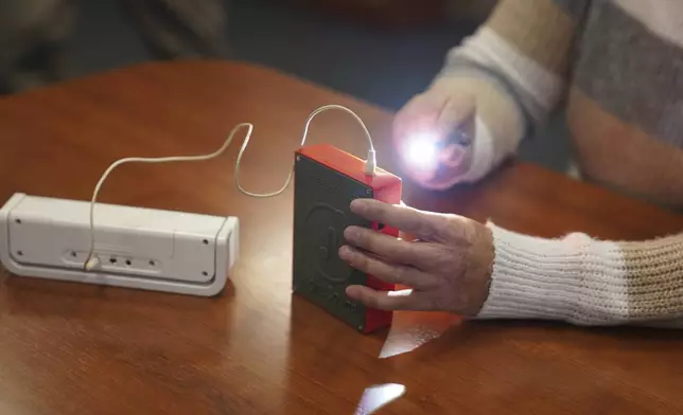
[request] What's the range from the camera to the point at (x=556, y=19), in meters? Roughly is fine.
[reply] It's about 1.78 meters away.
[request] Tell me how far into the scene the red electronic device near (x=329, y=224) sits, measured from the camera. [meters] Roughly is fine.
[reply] Roughly 1.40 meters.
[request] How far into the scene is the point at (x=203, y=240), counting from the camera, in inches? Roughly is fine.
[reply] Depth: 56 inches.
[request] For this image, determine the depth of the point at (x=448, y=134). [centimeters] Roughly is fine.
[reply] Estimated at 168 centimeters.
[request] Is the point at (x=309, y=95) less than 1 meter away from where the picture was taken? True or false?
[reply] false
